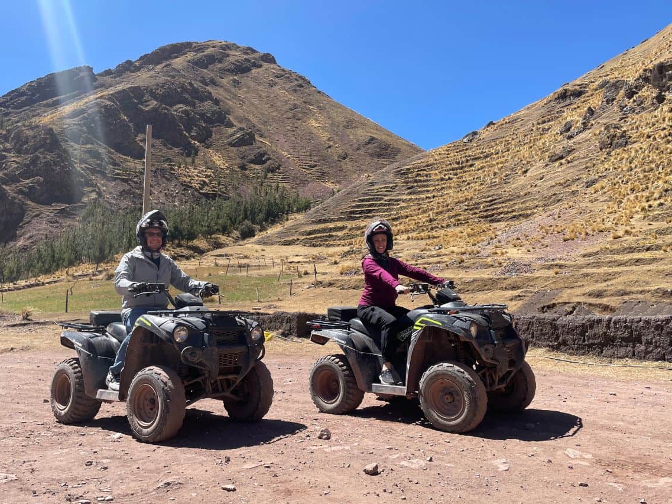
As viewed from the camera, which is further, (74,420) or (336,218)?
(336,218)

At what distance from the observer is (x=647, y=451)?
5.28 metres

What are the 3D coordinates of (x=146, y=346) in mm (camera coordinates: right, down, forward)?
(-2168, 1081, 6234)

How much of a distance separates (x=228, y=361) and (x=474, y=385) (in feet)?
8.62

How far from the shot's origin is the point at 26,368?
12.8 meters

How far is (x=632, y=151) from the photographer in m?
50.0

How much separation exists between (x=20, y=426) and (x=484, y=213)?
5580cm

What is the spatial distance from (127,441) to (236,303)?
2255cm

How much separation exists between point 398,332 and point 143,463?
10.7 feet

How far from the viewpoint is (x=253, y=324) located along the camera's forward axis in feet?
20.5

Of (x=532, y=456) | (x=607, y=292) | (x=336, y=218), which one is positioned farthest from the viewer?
(x=336, y=218)

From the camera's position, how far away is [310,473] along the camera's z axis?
461 centimetres

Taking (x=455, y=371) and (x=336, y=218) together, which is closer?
(x=455, y=371)

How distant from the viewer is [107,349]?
22.0 feet

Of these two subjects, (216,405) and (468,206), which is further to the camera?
(468,206)

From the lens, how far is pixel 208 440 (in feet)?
18.8

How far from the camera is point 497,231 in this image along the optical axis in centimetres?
4984

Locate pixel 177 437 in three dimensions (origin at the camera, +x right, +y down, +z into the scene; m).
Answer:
(-1.69, 1.98, 5.82)

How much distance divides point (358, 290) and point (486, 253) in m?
13.2

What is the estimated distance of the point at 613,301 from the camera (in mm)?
16829

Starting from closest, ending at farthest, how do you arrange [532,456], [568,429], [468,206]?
[532,456] → [568,429] → [468,206]

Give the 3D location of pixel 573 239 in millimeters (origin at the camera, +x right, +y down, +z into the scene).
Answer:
(14833, -812, 34565)

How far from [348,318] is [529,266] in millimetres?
23847
